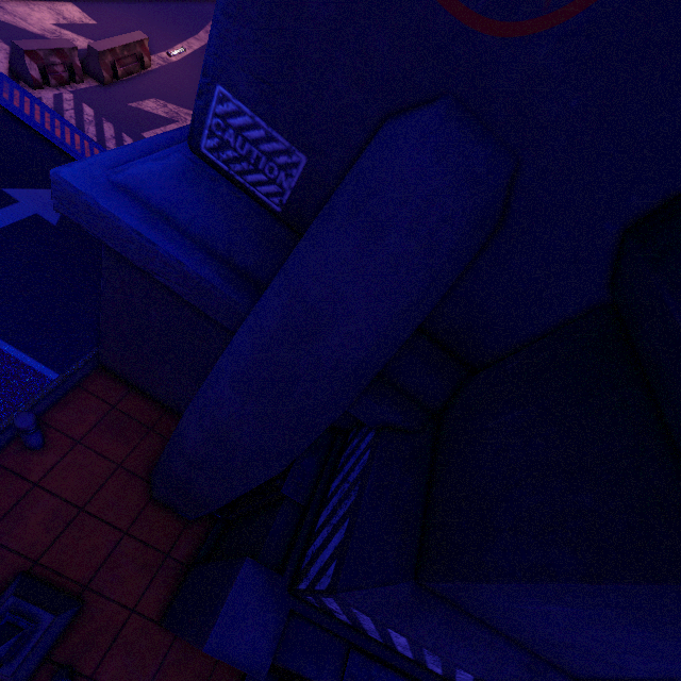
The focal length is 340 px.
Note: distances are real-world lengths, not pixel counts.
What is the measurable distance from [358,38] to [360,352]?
214 centimetres

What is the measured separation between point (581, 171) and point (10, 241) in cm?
891

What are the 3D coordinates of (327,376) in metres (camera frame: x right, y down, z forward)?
(-0.11, 0.29, 2.74)

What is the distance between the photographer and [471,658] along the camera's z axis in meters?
2.90

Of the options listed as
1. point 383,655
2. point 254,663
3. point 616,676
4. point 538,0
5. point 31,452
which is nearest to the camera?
point 538,0

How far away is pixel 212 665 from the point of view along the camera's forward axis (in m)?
4.80

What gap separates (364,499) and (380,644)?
1.72 m

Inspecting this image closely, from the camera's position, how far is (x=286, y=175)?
9.96 feet

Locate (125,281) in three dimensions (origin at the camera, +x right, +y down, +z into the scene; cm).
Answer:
(-260, -71, 411)

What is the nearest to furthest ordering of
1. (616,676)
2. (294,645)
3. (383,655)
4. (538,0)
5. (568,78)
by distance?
1. (538,0)
2. (568,78)
3. (616,676)
4. (294,645)
5. (383,655)

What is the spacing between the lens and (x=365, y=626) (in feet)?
10.4

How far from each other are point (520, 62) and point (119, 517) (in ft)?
22.6

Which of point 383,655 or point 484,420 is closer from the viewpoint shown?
point 484,420

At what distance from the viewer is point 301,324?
103 inches

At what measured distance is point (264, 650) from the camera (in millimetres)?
3051

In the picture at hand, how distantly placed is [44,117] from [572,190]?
1127cm

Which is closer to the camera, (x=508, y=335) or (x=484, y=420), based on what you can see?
(x=484, y=420)

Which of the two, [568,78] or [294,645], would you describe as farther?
[294,645]

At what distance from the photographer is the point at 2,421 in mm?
5094

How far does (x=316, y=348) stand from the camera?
8.78 ft

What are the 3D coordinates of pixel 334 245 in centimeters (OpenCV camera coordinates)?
(-4, -69, 246)

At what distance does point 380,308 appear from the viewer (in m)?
2.57

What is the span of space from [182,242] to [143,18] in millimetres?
15789
